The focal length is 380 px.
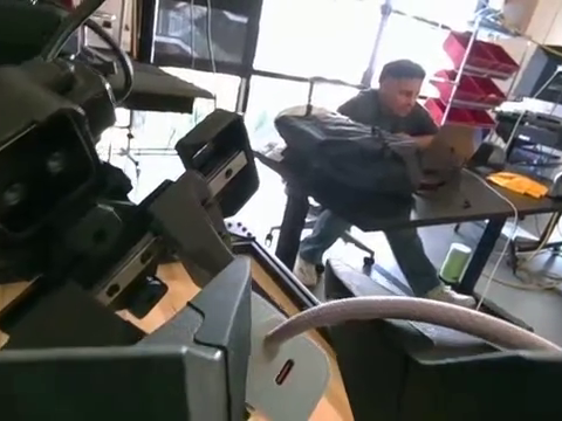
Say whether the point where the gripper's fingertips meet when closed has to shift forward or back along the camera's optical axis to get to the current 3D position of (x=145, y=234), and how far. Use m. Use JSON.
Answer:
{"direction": "forward", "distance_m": 0.063}

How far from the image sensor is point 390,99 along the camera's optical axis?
5.785 feet

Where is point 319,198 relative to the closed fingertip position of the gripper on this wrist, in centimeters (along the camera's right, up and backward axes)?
(10.7, 5.5, -103.2)

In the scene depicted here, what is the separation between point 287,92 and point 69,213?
360.9 cm

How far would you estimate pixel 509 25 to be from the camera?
3590 mm

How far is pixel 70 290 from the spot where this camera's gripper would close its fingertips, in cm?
8.6

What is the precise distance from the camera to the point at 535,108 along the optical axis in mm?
2589

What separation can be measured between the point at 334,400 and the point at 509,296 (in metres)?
2.314

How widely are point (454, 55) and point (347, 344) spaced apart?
13.912 feet

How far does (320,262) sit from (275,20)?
7.706 ft

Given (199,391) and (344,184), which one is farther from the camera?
(344,184)

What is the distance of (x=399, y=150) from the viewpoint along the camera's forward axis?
1.108 metres

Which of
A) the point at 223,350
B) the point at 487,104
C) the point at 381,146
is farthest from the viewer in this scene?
the point at 487,104

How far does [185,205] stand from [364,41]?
12.733 feet

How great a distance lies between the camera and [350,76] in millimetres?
3691

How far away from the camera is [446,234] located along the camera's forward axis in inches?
110.00

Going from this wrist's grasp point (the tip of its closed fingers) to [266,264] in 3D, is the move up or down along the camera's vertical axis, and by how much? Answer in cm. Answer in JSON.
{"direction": "down", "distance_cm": 7.1}

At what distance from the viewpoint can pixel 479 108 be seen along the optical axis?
370.8 cm

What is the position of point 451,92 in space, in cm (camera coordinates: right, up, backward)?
(160.3, 111.1, -366.4)

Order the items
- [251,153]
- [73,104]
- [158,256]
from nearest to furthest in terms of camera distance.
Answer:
[73,104] < [158,256] < [251,153]

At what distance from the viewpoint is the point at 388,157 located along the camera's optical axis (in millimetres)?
1101

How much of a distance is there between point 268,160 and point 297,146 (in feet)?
0.384

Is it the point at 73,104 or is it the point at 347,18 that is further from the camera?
the point at 347,18

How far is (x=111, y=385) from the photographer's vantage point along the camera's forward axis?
0.035 m

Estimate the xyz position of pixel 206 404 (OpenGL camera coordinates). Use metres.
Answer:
(-0.010, -0.026, -0.051)

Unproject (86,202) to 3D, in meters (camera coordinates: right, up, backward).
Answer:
(-0.084, 0.003, -0.159)

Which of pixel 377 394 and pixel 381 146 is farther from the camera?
pixel 381 146
